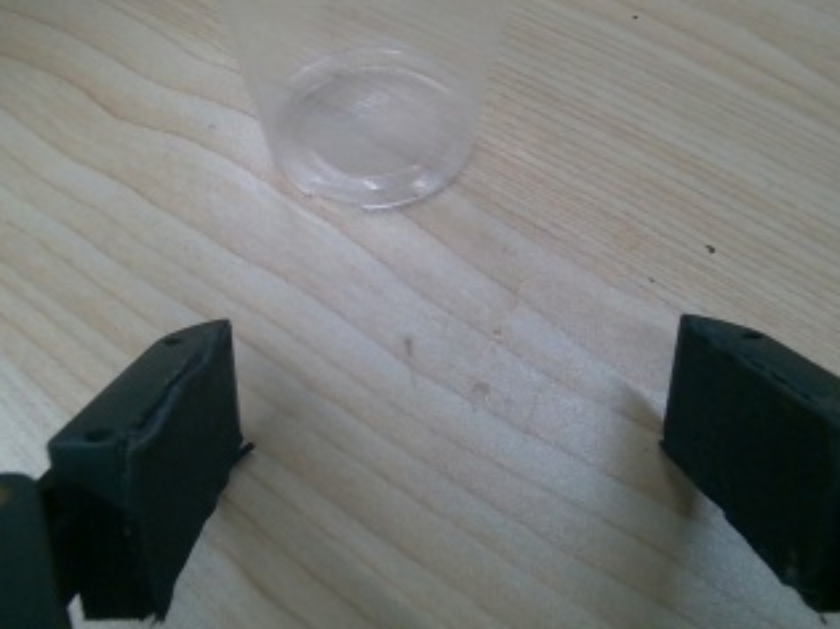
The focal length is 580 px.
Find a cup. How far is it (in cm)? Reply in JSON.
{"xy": [366, 62], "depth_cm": 9.8}
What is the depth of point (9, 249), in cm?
12.3
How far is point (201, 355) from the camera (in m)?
0.08
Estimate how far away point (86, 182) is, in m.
0.13
